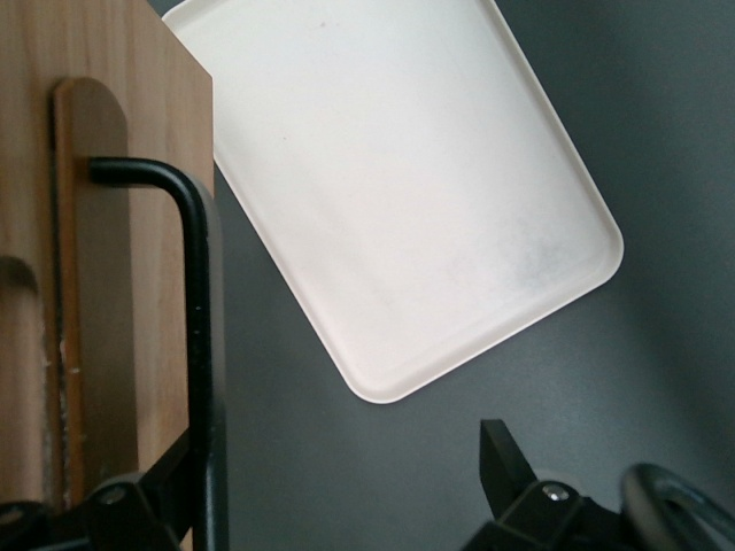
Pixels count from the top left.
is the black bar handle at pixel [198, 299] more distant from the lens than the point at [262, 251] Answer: no
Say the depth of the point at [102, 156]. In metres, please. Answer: 0.133
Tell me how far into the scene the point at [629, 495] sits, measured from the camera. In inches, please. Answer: 3.8
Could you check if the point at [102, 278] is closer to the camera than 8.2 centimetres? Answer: no
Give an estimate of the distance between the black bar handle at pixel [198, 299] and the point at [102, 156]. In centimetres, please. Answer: 5.5
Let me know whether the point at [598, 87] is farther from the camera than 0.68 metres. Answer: no
